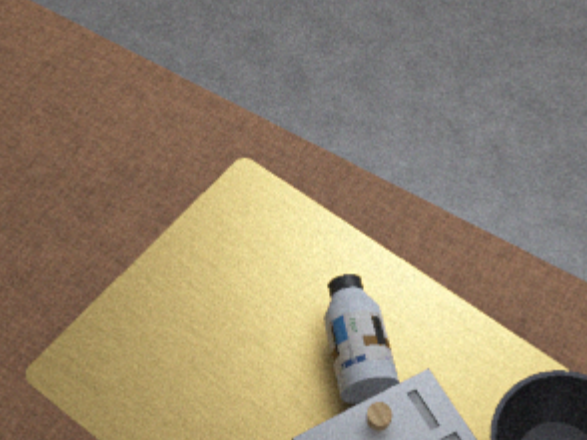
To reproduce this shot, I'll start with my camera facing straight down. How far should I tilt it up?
33°.
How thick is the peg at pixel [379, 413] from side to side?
19 mm.
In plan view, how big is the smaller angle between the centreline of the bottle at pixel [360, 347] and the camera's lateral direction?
80°.
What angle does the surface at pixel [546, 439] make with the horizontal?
0°.
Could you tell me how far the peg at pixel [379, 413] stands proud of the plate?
10 mm.
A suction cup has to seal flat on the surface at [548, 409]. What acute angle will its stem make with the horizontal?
38°.
